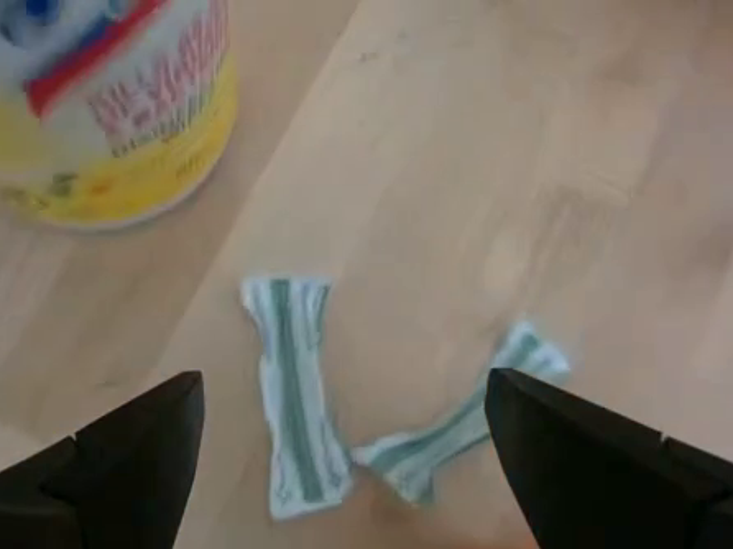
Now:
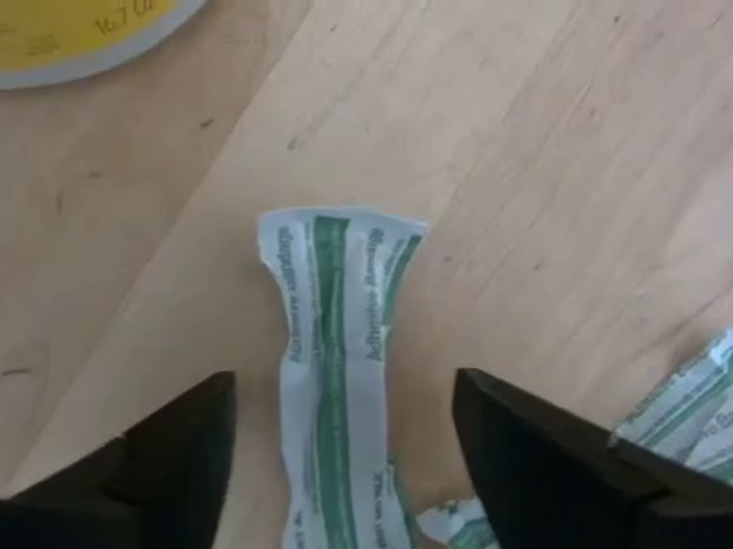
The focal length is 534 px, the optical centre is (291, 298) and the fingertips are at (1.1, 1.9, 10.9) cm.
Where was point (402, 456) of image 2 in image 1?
[337, 413]
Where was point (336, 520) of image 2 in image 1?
[302, 458]
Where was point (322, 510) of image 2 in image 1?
[293, 452]
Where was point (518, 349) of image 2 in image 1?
[399, 341]
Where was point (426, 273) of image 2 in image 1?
[340, 302]
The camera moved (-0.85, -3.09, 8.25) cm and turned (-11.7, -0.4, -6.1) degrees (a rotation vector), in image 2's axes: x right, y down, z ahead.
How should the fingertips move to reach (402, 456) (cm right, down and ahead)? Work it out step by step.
Same point in image 1: (337, 413)
Lens distortion: small
With the camera's turn undone = (337, 413) rotated by (11.7, 0.4, 6.1) degrees = (333, 307)
Disparity in y = 307 - 456 = -149 px
Pixels from centre = 307 - 298 = 9 px
Depth = (focal length × move down - pixels from centre × move ahead) / disparity = (534 × (-3.09) - 9 × 8.25) / (-149) = (-1650.06 - 74.25) / (-149) = -1724.31 / (-149) = 11.6 cm
Right of the camera = (x - centre x) × depth / focal length = (402 - 291) × 11.6 / 534 = 2.4 cm
Down from the camera = (y - centre y) × depth / focal length = (456 - 298) × 11.6 / 534 = 3.4 cm
From the fingertips = (right, down, depth) - fingertips = (2.4, 3.4, 11.6) - (1.1, 1.9, 10.9) = (1.3, 1.5, 0.7) cm
If I closed now, would that point be between the fingertips? maybe
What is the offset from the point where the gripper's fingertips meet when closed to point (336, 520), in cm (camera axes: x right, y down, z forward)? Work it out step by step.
Same point in image 1: (302, 458)
Lens distortion: small
With the camera's turn undone = (302, 458) rotated by (11.7, 0.4, 6.1) degrees = (295, 345)
Disparity in y = 345 - 520 = -175 px
Pixels from centre = 345 - 298 = 47 px
Depth = (focal length × move down - pixels from centre × move ahead) / disparity = (534 × (-3.09) - 47 × 8.25) / (-175) = (-1650.06 - 387.75) / (-175) = -2037.81 / (-175) = 11.6 cm
Right of the camera = (x - centre x) × depth / focal length = (336 - 291) × 11.6 / 534 = 1.0 cm
Down from the camera = (y - centre y) × depth / focal length = (520 - 298) × 11.6 / 534 = 4.8 cm
From the fingertips = (right, down, depth) - fingertips = (1.0, 4.8, 11.6) - (1.1, 1.9, 10.9) = (-0.1, 2.9, 0.7) cm
If I closed now, would that point be between the fingertips? no
